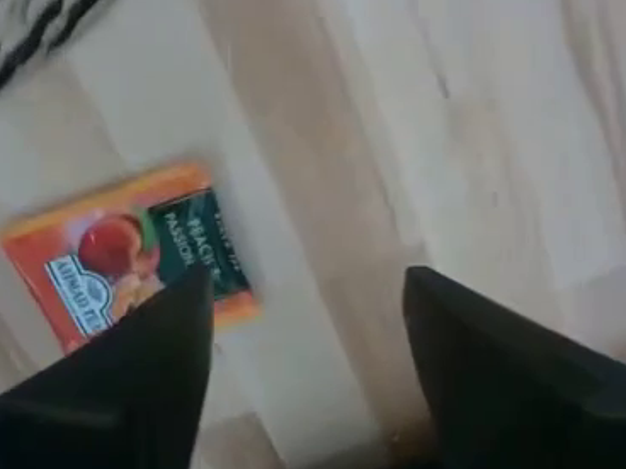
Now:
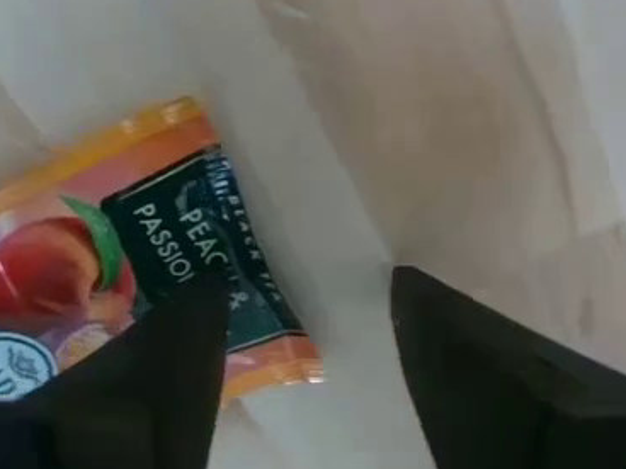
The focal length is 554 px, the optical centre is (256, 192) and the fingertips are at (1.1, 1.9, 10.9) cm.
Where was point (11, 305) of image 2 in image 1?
[94, 257]
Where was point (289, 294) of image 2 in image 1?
[244, 267]
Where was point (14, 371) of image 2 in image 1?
[89, 294]
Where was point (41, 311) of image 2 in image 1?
[109, 263]
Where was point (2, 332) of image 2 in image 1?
[87, 271]
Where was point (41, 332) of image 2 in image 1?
[108, 274]
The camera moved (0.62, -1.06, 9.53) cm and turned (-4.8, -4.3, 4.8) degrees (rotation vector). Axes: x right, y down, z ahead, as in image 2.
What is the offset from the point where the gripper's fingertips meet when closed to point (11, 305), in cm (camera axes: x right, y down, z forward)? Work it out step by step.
Match in image 1: (94, 257)
Lens distortion: small
With the camera's turn undone = (94, 257) rotated by (4.8, 4.3, -4.8) degrees = (143, 221)
Shift in x = 143 - 11 = 132 px
Pixels from centre = 143 - 256 = -113 px
Depth = (focal length × move right - pixels from centre × move ahead) / shift = (554 × 0.62 - (-113) × 9.53) / 132 = (343.48 - (-1076.89)) / 132 = 1420.37 / 132 = 10.8 cm
Right of the camera = (x - centre x) × depth / focal length = (11 - 256) × 10.8 / 554 = -4.8 cm
Down from the camera = (y - centre y) × depth / focal length = (305 - 192) × 10.8 / 554 = 2.2 cm
Offset = (right, down, depth) - fingertips = (-4.8, 2.2, 10.8) - (1.1, 1.9, 10.9) = (-5.9, 0.3, -0.1) cm
Between the fingers? no
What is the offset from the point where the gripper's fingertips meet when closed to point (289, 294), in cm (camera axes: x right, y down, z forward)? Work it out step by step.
Match in image 1: (244, 267)
Lens distortion: small
With the camera's turn undone = (244, 267) rotated by (4.8, 4.3, -4.8) degrees = (290, 219)
Shift in y = 219 - 294 = -75 px
Pixels from centre = 219 - 192 = 27 px
Depth = (focal length × move down - pixels from centre × move ahead) / shift = (554 × (-1.06) - 27 × 9.53) / (-75) = (-587.24 - 257.31) / (-75) = -844.55 / (-75) = 11.3 cm
Right of the camera = (x - centre x) × depth / focal length = (289 - 256) × 11.3 / 554 = 0.7 cm
Down from the camera = (y - centre y) × depth / focal length = (294 - 192) × 11.3 / 554 = 2.1 cm
Offset = (right, down, depth) - fingertips = (0.7, 2.1, 11.3) - (1.1, 1.9, 10.9) = (-0.4, 0.2, 0.4) cm
Between the fingers? yes
